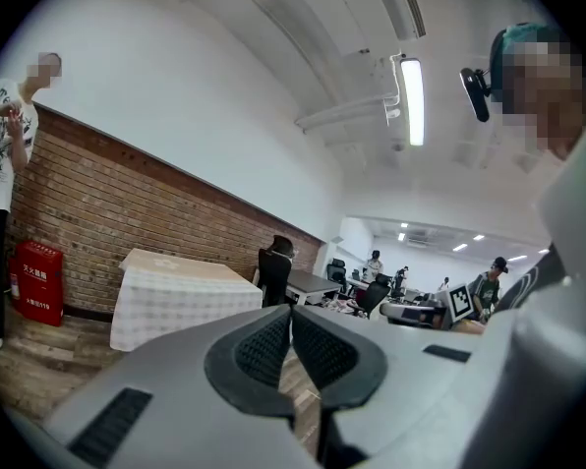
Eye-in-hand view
Point (195, 138) is how far from the camera? Reply in plain English.
In camera coordinates, point (195, 138) has a depth of 3 feet.
Range to point (166, 211)? Reply in plain English.
From the viewpoint of this photo, point (166, 211) is 3 feet away.
Estimate the camera's range to point (363, 226). Reply in plain English.
Looking through the camera, point (363, 226) is about 18 feet away.
Depth reading at point (298, 181)? Reply in plain English.
The camera sees point (298, 181) at a depth of 7 feet.
Looking at this photo, what's the depth of point (304, 272)? Reply in plain English.
The distance from the camera to point (304, 272) is 9 feet.
Measure point (304, 272) to point (236, 265), straight line. Reply in plain English.
From point (304, 272) to point (236, 265) it is 4 feet.
